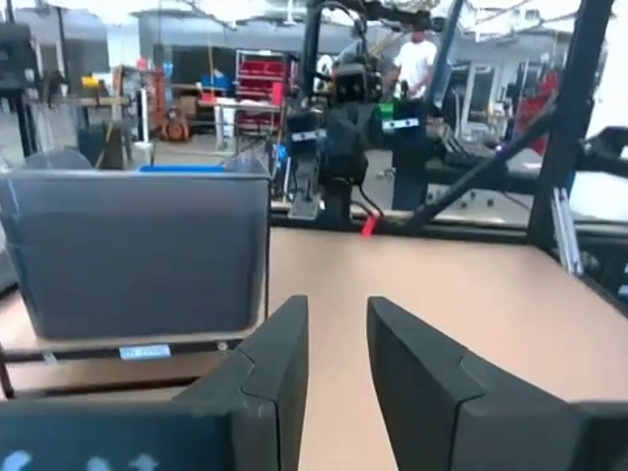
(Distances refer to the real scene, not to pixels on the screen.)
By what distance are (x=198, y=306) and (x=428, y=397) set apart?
290mm

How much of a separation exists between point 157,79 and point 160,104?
0.219m

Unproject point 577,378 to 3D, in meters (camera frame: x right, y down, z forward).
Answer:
(0.265, 0.144, 0.429)

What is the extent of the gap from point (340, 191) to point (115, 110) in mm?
3477

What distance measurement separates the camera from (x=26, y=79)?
2881 mm

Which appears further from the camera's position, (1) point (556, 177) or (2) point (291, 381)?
(1) point (556, 177)

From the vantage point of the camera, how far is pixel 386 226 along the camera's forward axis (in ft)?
2.562

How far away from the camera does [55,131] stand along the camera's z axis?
11.296ft

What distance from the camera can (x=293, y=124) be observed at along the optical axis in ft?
1.972

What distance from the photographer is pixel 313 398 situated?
362 millimetres

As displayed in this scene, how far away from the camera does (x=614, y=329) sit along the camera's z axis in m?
0.535

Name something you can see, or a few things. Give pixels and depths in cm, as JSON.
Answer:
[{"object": "table", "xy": [454, 288], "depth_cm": 60.9}]

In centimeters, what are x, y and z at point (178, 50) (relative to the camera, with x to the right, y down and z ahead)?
(-122.6, -167.3, 378.9)

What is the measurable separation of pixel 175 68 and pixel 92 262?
13.165 ft

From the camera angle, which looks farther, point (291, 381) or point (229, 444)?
point (291, 381)

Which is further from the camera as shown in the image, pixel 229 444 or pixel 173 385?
pixel 173 385

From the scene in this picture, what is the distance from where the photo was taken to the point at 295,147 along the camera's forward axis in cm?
61.3

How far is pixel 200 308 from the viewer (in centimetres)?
33.4
